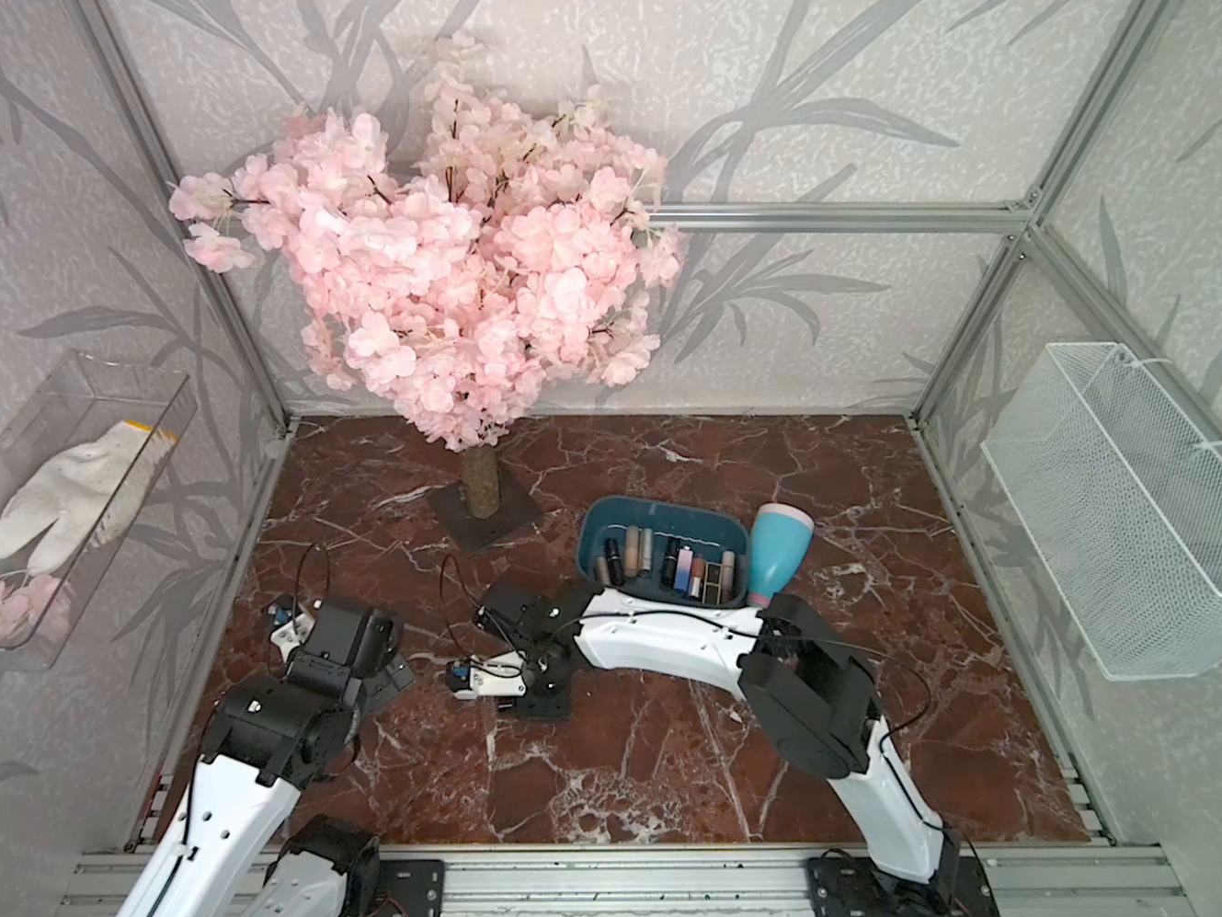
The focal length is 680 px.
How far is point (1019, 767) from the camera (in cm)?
84.6
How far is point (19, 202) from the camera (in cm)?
69.8
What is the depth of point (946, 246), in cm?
102.7
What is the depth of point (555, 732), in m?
0.871
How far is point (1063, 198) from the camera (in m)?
0.921
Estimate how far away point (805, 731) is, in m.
0.510
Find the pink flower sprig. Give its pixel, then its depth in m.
(25, 609), 0.609 m
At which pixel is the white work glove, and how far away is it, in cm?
(81, 497), 68.6 cm
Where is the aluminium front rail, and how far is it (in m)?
(501, 899), 0.762 m
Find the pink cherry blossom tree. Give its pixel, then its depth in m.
(520, 251), 0.675 m
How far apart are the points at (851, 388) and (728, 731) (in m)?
0.687
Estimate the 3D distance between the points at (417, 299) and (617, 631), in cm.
37.8
